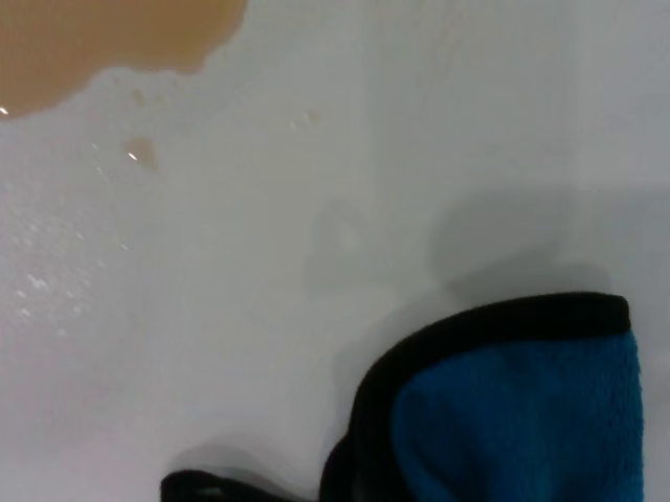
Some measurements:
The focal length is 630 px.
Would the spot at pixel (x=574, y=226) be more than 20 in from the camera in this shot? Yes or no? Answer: No
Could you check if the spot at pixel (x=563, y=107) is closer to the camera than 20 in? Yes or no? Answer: Yes
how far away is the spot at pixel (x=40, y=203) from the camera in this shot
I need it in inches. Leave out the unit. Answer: 8.1
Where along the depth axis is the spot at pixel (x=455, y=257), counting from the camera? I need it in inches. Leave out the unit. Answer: 8.5
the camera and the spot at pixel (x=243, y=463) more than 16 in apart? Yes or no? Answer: No
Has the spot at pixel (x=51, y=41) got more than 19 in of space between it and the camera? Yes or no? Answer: No
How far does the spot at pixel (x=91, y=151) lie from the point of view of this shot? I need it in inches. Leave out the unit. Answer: 8.1
